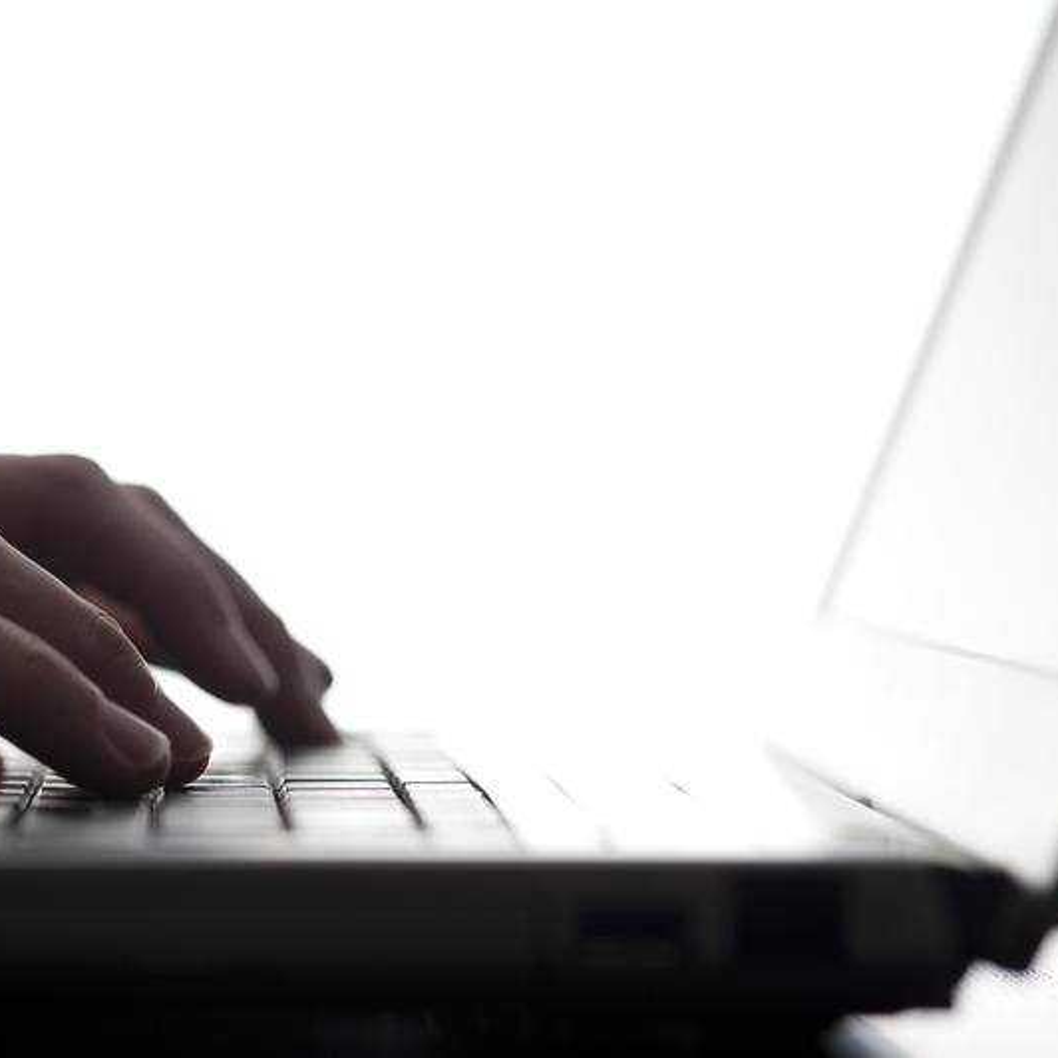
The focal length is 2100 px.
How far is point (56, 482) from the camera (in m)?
0.43
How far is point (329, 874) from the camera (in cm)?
24.6
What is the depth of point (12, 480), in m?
0.43
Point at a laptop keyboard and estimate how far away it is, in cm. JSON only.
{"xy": [170, 816], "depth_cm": 30.5}
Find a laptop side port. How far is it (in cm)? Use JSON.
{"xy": [788, 919], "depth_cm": 25.8}
